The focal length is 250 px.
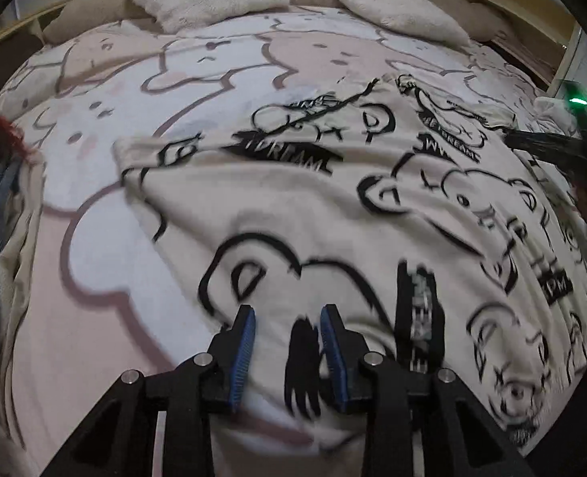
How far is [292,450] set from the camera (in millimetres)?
82

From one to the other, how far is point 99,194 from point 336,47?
41.4 cm

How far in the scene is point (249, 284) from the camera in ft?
0.408

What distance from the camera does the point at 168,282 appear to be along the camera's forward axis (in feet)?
0.399

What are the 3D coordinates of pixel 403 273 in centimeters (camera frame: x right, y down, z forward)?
(6.2, 1.9, 12.8)

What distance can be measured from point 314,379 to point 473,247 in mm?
131

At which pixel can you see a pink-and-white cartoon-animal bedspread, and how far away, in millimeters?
(100,256), 126 millimeters

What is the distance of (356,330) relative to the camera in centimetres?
11.3

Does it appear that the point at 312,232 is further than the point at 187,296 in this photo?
Yes

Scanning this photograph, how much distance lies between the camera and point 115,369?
3.60 inches

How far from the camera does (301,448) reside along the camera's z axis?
0.273ft

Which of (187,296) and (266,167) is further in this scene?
(266,167)

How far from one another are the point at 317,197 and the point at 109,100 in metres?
0.344

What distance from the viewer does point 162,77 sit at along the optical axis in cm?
26.5

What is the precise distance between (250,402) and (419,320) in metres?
0.094

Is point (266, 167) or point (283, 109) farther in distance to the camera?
point (283, 109)

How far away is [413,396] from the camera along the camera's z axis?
0.203 ft

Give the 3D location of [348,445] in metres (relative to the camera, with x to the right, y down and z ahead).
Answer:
(0.027, 0.097, 0.084)
